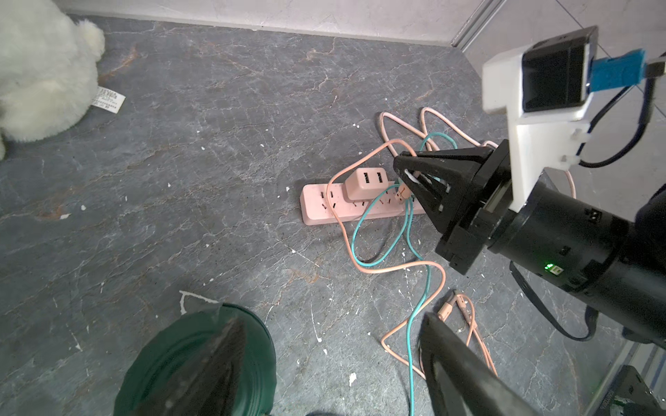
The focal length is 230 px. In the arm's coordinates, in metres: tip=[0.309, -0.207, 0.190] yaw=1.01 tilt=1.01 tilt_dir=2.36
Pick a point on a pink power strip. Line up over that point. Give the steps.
Pink power strip: pixel (389, 207)
Where the gripper would land: (276, 333)
Error right in the picture ≈ 0.135 m
Error up in the picture ≈ 0.144 m
Picture right, in the arm's axes = (cos(yaw), sin(yaw)) = (cos(1.01), sin(1.01)) = (0.532, 0.847)
Picture up, in the arm's axes = (-sin(yaw), cos(yaw)) = (-0.847, 0.532)
Move = error right · picture right + error up · picture up = 0.135 · (0.532, 0.847) + 0.144 · (-0.847, 0.532) = (-0.050, 0.191) m
New position = tip + move = (0.309, -0.207) + (-0.050, 0.191) = (0.259, -0.016) m
Length of the move = √((-0.050)² + 0.191²) = 0.197 m
Lined up already (within 0.02 m)? 0.197 ≥ 0.02, so no
